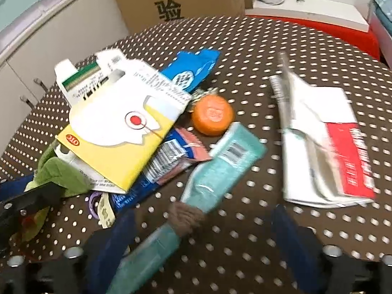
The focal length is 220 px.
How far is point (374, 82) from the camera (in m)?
0.170
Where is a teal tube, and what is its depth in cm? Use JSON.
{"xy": [222, 171], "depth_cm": 14.2}
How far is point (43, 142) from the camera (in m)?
0.210
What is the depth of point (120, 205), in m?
0.137
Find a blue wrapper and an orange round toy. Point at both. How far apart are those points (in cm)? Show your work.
Blue wrapper: at (192, 71), depth: about 17.7 cm
Orange round toy: at (213, 115), depth: about 15.9 cm
Difference in the image plane: about 4.4 cm
Depth difference = 17.7 - 15.9 = 1.8 cm
Total distance = sqrt(difference in the image plane^2 + depth difference^2) = sqrt(4.4^2 + 1.8^2) = 4.8 cm
